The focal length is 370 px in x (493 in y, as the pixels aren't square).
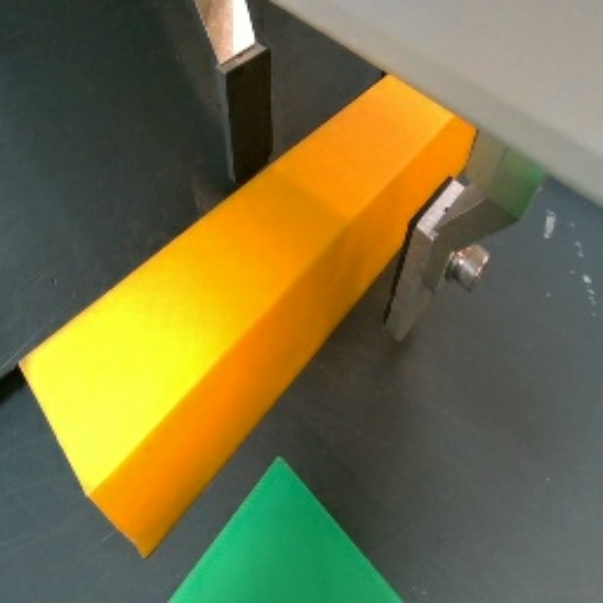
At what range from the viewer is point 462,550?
101mm

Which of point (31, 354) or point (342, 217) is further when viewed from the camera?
point (342, 217)

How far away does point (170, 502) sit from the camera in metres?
0.10

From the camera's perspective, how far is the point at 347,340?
0.457 feet

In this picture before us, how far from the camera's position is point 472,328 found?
0.14 m

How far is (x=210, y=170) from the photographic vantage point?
167mm

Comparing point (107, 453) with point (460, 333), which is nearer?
point (107, 453)

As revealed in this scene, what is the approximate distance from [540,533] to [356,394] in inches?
2.34

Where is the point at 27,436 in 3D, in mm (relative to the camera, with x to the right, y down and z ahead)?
(-88, 33, 120)

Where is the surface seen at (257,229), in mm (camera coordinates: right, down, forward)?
(-11, -18, 116)

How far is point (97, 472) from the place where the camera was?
0.08 m

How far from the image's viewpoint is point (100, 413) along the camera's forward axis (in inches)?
3.30

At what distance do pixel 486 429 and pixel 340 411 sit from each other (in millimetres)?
48

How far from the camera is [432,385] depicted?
5.06 inches

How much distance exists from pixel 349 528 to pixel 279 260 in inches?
2.42

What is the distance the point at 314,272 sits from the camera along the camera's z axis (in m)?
0.11

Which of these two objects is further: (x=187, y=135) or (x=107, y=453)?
(x=187, y=135)

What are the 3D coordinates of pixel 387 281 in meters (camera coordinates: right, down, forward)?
(0.039, -0.007, 0.155)

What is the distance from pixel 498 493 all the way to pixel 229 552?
8.2cm

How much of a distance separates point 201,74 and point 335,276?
0.10m

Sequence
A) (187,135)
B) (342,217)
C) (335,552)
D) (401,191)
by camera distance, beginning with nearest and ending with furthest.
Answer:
1. (335,552)
2. (342,217)
3. (401,191)
4. (187,135)

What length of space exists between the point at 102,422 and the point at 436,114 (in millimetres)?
147

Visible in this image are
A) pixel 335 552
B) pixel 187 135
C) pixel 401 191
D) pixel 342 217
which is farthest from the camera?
pixel 187 135
